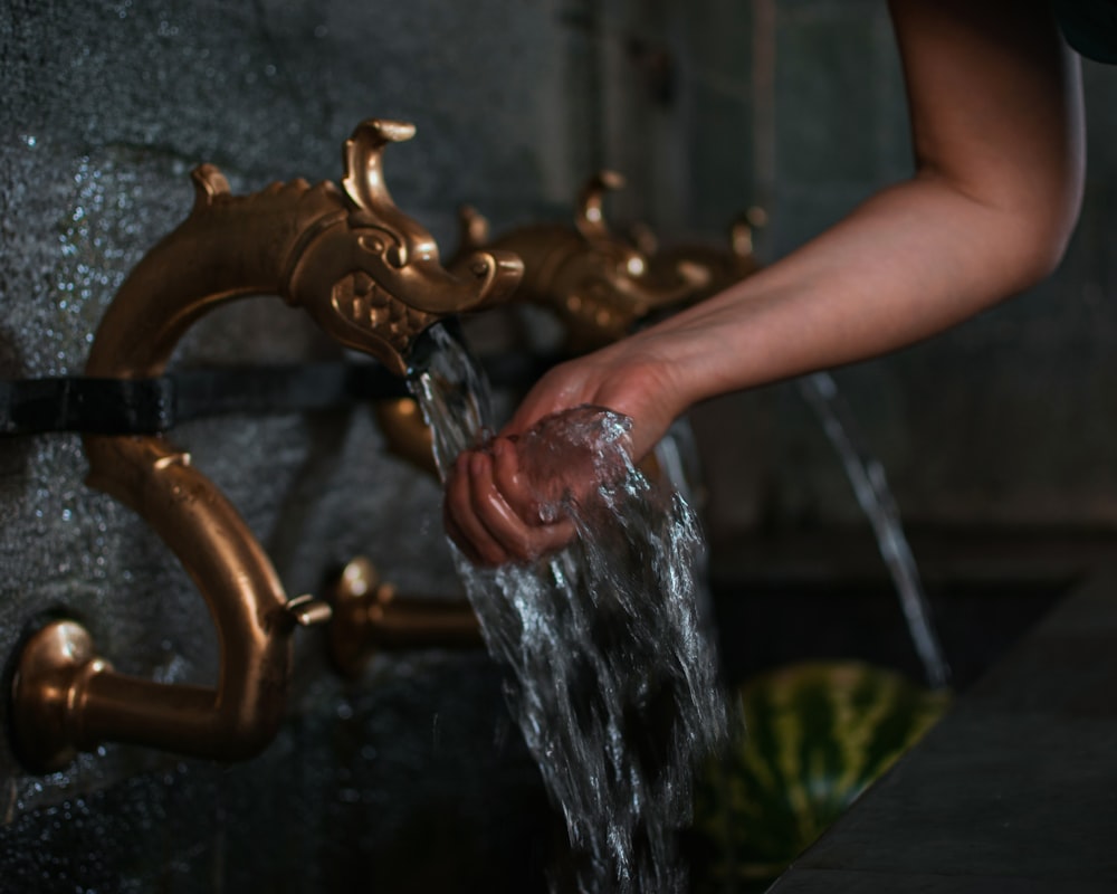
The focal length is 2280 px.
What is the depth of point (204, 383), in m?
1.301
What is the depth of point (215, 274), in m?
1.178
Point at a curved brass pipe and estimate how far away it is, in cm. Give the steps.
Pixel: (178, 501)
Opposite edges: (61, 764), (370, 121)
Size in the image = √((370 - 61)² + (764 - 121)²) = 713 px
Physical size ≈ 37.0 cm
Depth = focal length × physical size / size in the image = 2280 × 37.0 / 713 = 118.3 cm
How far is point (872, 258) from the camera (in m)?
1.214
